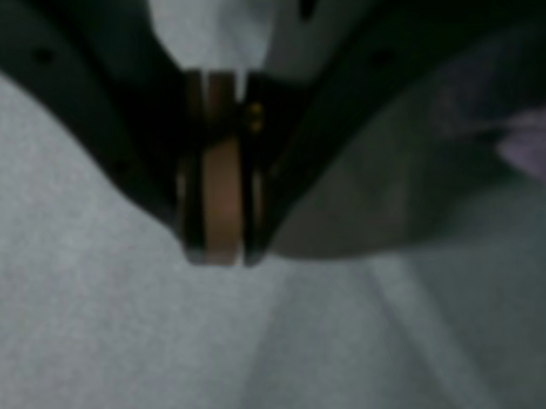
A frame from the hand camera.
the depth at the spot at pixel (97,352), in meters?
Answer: about 0.130 meters
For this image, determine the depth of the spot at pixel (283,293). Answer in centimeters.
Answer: about 13.1 centimeters
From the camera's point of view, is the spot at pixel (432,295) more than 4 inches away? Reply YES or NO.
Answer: YES
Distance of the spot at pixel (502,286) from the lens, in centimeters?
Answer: about 13.3 centimeters
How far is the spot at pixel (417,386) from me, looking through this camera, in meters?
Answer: about 0.133 meters
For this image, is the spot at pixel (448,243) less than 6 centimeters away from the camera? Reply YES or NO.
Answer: NO
